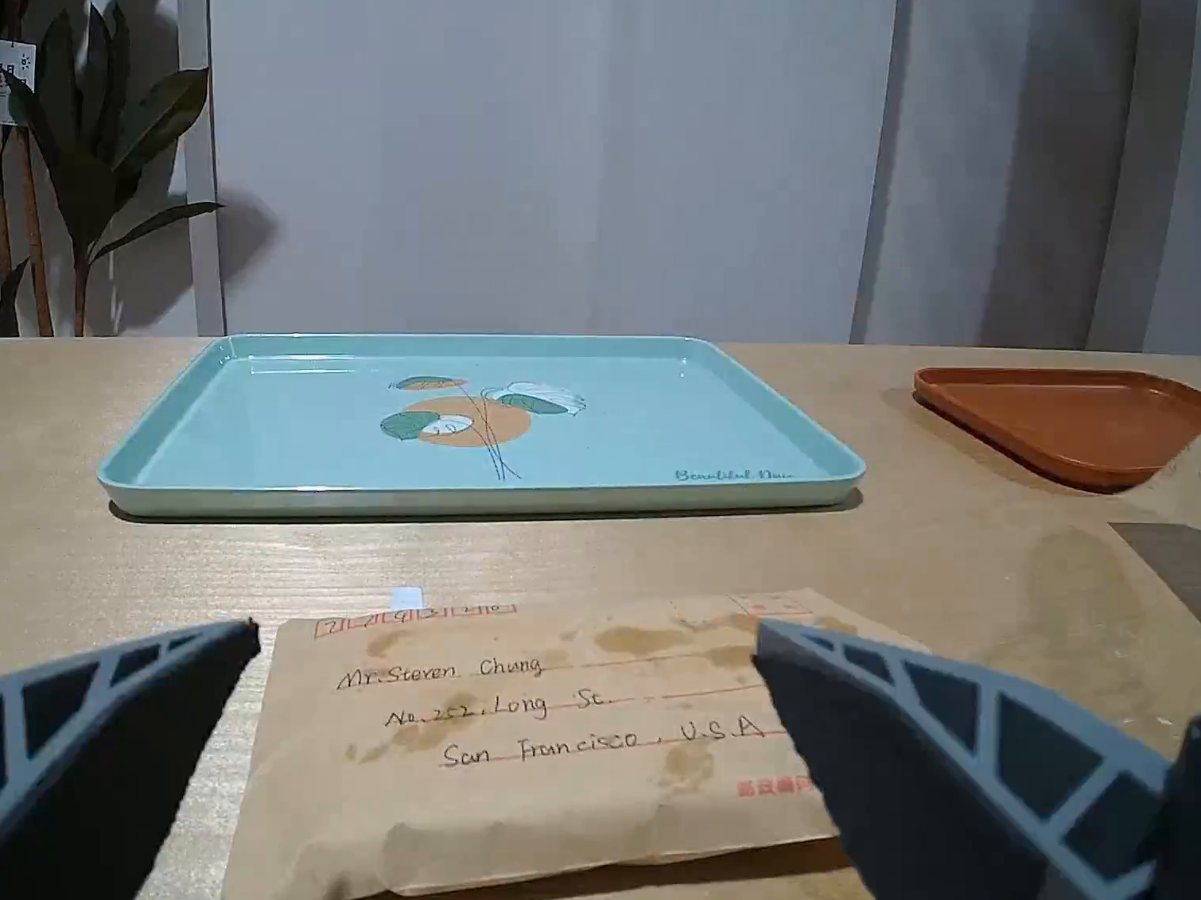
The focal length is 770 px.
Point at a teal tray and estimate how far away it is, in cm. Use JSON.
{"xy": [281, 422], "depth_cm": 40.6}
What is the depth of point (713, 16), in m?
1.351
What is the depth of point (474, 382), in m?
0.476
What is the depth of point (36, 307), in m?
1.267
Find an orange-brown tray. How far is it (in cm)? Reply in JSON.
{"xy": [1080, 428], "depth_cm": 44.7}
